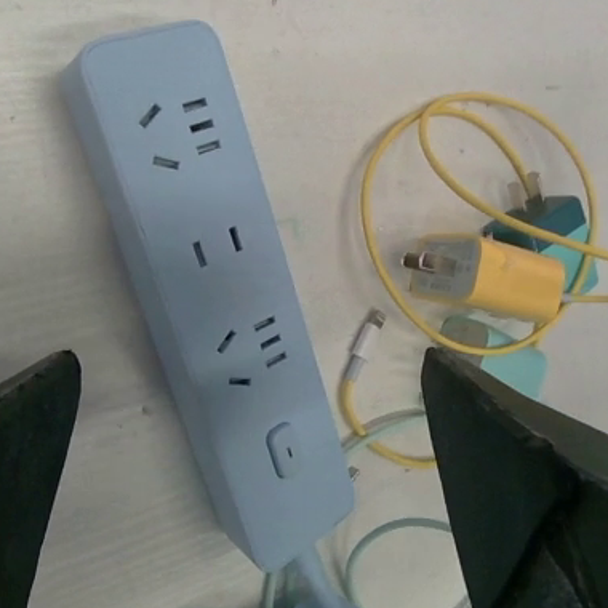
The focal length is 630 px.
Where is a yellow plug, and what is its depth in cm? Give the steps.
Location: (493, 276)
Opposite edges: (404, 256), (561, 292)
Size in pixels = sqrt((561 - 404)^2 + (292 - 256)^2) = 161 px
Physical size: about 6.2 cm
Distance = focal length * physical size / size in pixels = 630 * 6.2 / 161 = 24.3 cm
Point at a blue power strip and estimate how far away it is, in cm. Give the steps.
Location: (213, 282)
Opposite edges: (129, 34), (313, 545)
Size in pixels = sqrt((313 - 129)^2 + (545 - 34)^2) = 543 px
Physical size: about 17.1 cm
Distance = focal length * physical size / size in pixels = 630 * 17.1 / 543 = 19.8 cm
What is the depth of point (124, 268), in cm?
19.9
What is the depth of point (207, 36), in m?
0.182
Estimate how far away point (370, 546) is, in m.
0.261
